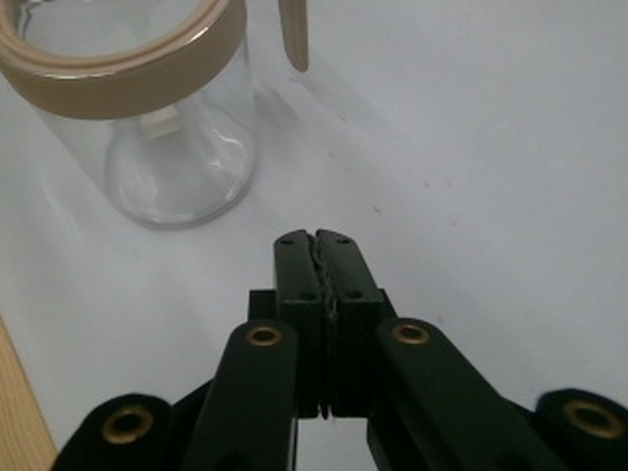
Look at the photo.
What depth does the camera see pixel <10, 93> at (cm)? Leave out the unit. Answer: 21.6
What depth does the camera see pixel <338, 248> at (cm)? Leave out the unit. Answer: 9.7
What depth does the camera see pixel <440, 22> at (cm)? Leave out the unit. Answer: 24.9
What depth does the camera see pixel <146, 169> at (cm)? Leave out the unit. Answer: 14.8
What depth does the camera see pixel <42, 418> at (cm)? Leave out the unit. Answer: 15.5
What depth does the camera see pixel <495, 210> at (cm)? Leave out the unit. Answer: 20.1
